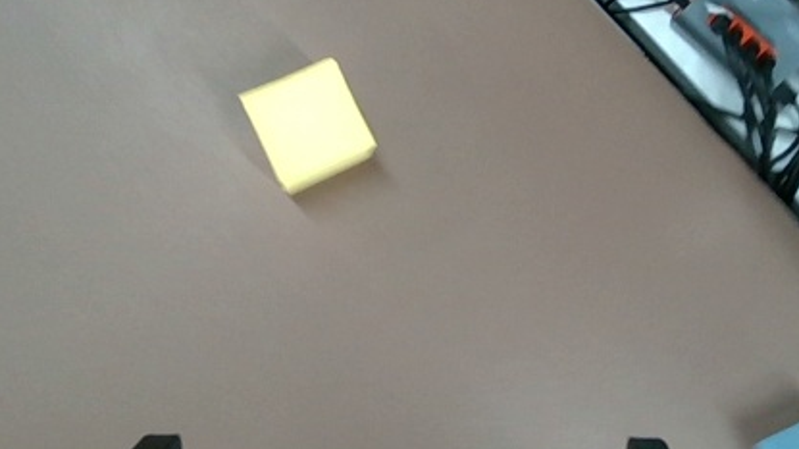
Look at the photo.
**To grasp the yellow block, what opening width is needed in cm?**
roughly 6.2 cm

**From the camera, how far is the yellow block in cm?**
roughly 46.4 cm

